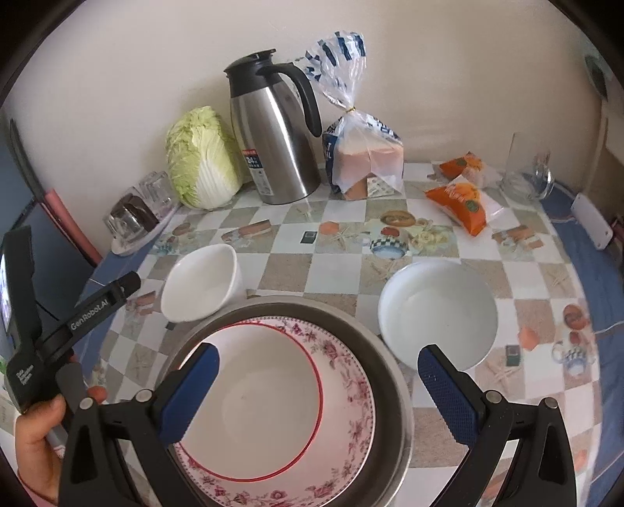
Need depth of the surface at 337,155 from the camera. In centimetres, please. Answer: 32
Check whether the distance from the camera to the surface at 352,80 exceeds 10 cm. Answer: Yes
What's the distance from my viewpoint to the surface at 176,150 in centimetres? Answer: 33
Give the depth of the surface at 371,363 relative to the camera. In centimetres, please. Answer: 18
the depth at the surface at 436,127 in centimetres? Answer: 37
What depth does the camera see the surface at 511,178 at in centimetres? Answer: 31
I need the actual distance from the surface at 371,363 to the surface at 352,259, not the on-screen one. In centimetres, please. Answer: 16
